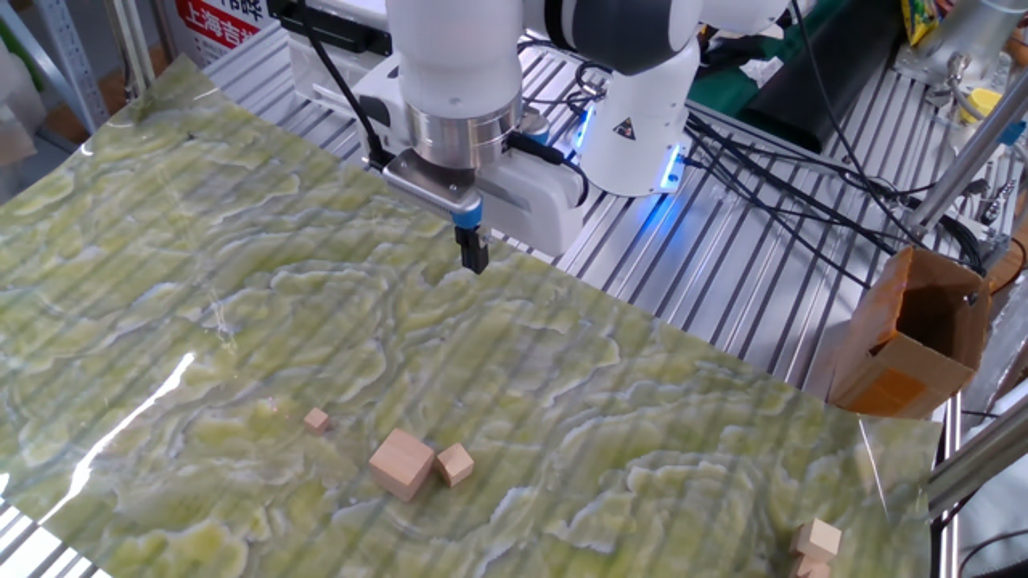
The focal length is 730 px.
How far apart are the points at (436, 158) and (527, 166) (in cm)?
6.7
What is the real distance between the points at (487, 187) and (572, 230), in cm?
7.4
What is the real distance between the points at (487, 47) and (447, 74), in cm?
3.2
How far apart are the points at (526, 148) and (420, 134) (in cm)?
7.6
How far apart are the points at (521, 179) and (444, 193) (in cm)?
9.1
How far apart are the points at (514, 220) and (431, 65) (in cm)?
15.0
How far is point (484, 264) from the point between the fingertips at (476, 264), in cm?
1.2
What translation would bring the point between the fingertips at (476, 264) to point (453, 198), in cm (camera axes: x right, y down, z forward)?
-1.4, -5.1, -9.3
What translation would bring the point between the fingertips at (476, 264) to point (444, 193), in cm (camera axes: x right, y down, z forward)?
-2.2, -5.5, -9.0
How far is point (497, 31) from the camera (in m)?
0.44
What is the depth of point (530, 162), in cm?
52.9
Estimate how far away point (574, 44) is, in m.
0.49
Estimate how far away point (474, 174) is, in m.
0.55
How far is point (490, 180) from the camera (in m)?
0.55
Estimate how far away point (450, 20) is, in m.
0.43
